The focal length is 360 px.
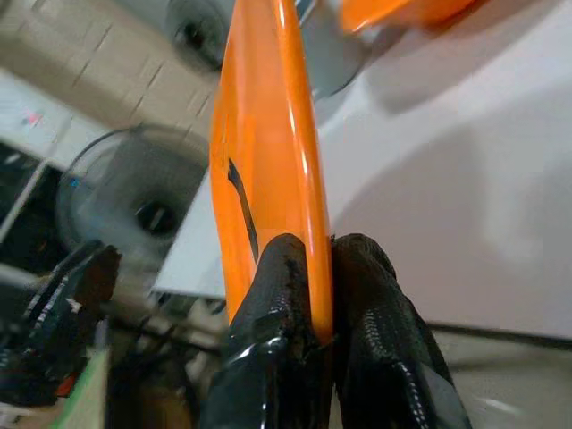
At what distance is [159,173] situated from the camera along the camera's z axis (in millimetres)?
994

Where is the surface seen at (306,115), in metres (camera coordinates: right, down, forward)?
(0.004, -0.019, 0.072)

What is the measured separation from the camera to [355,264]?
0.07 meters

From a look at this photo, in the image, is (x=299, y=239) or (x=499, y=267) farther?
(x=499, y=267)

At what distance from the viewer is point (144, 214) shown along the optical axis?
964mm

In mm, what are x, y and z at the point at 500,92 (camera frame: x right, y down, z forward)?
(126, -69, 210)

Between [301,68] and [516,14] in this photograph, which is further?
[516,14]

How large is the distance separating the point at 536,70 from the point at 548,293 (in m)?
0.13

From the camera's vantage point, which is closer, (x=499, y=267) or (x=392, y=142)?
(x=499, y=267)

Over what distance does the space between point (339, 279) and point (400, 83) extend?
0.894ft

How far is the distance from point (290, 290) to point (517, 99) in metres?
0.20

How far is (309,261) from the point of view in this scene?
6.8cm

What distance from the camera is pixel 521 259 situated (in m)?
0.15

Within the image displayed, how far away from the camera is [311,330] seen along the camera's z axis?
6.3 centimetres

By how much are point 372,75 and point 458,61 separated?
0.11m

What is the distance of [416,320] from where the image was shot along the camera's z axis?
6.4 cm

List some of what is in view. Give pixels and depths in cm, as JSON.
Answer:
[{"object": "floor fan", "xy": [134, 201], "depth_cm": 96.0}, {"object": "bench", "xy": [466, 205], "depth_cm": 19.3}]

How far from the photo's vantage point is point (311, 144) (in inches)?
2.77
